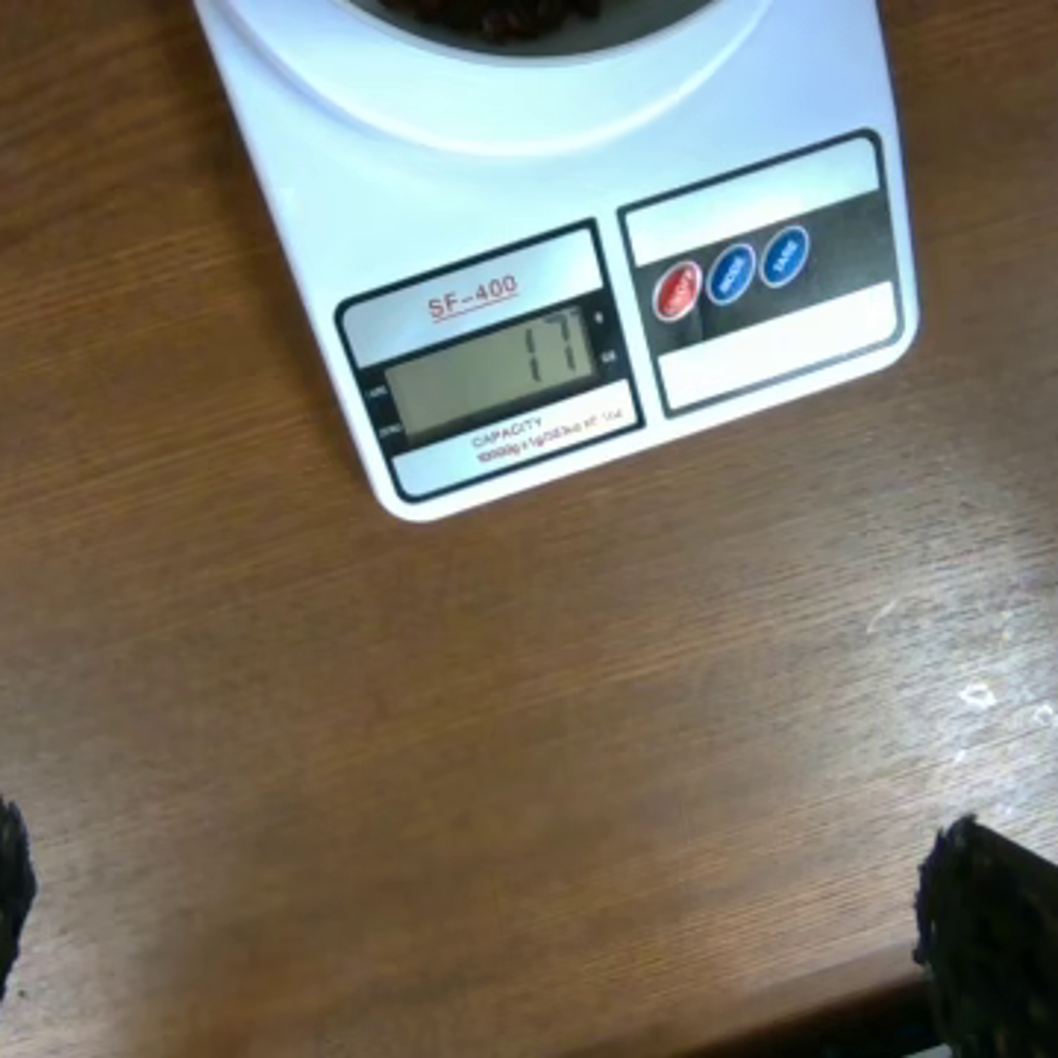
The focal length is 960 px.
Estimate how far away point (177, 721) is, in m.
0.28
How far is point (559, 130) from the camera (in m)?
0.22
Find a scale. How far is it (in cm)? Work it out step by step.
Pixel: (592, 207)
Opposite edges: (293, 268), (884, 71)
Apparent span = √((884 − 293)² + (268 − 71)²) = 623 px
Actual span ≈ 15.1 cm
Distance from the camera = focal length × actual span ÷ apparent span = 960 × 15.1 ÷ 623 = 23.3 cm
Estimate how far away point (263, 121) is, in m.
0.22
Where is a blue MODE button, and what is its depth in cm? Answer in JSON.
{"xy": [789, 251], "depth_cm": 24.2}
